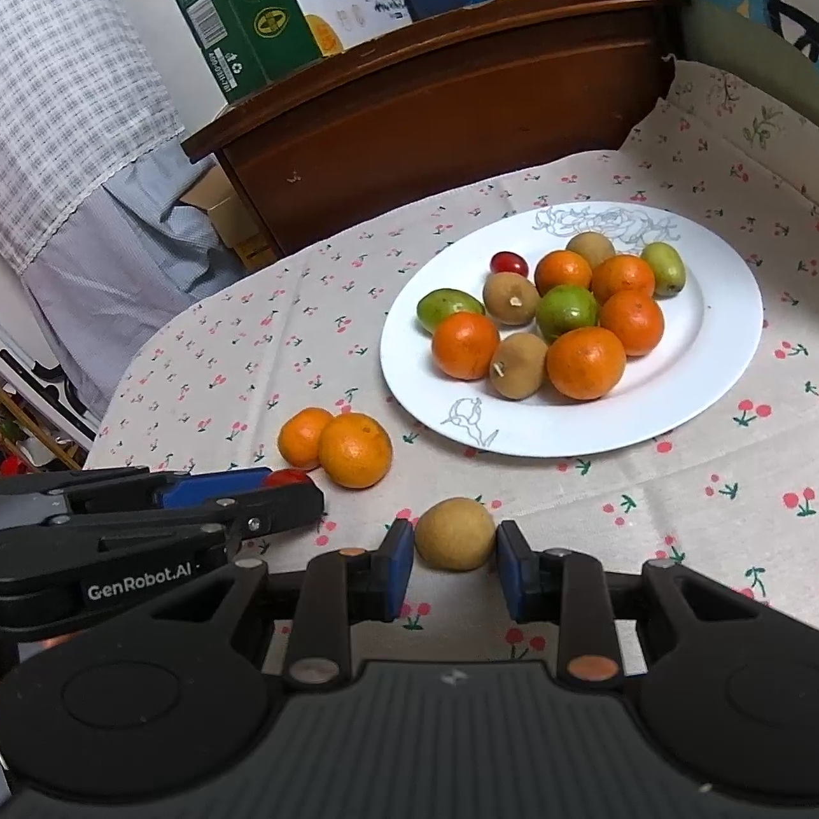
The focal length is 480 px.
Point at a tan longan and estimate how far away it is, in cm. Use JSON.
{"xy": [454, 533], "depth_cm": 14.1}
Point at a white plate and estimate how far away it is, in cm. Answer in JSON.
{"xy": [707, 374], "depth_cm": 17.7}
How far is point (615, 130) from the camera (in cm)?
35.3
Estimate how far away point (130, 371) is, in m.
0.413
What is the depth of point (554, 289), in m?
0.214
